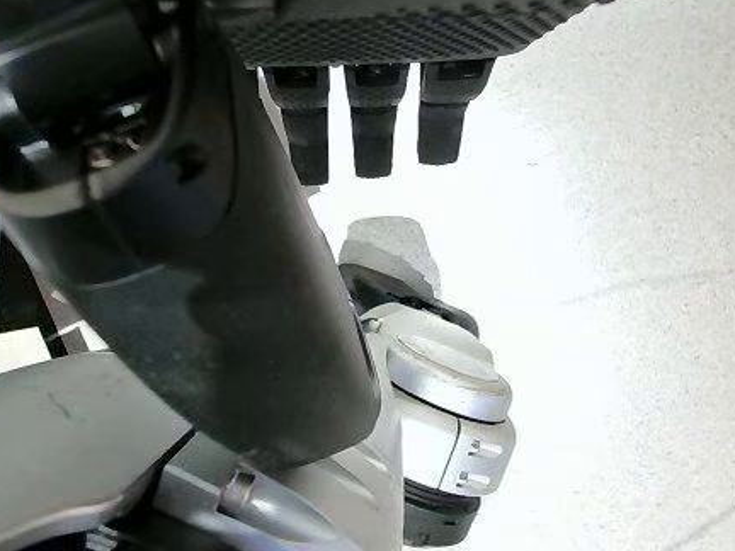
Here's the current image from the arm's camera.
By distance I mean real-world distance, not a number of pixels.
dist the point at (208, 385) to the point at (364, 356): 5 centimetres
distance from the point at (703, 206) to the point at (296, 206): 64 centimetres
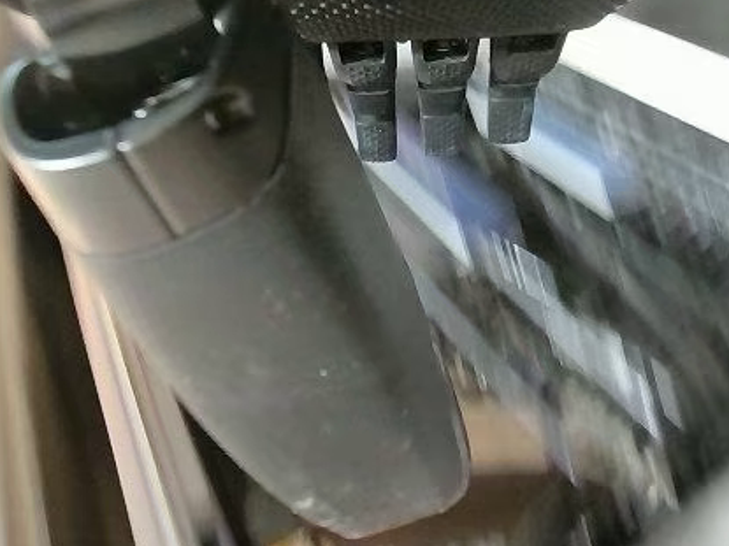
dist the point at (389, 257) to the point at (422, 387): 2 centimetres
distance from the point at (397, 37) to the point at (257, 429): 6 centimetres
